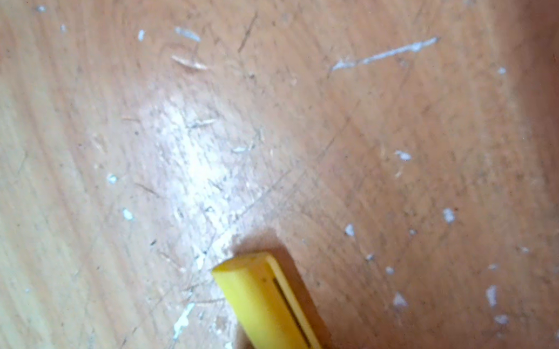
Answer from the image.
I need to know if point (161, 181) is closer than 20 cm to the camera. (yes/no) Yes
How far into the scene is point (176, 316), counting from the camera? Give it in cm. Around 10.4 cm
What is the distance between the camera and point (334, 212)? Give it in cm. Around 8.8 cm
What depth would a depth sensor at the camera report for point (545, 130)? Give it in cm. Around 7.5 cm
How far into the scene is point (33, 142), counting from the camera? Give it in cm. Around 10.2 cm
